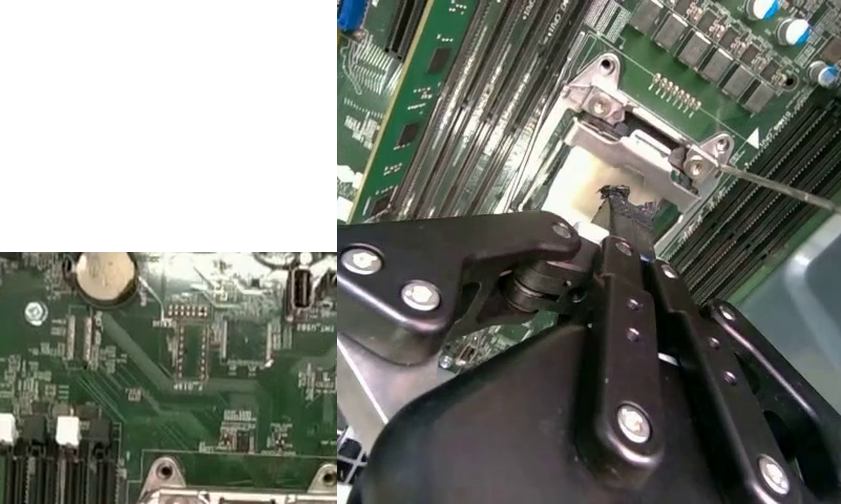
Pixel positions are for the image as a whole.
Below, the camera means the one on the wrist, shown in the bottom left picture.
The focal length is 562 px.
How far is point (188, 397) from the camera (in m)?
0.190
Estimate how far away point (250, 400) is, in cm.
19.0
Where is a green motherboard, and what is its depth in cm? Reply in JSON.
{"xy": [230, 368], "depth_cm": 19.1}
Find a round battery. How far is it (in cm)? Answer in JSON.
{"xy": [103, 271], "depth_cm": 18.5}
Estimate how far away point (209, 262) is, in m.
0.192
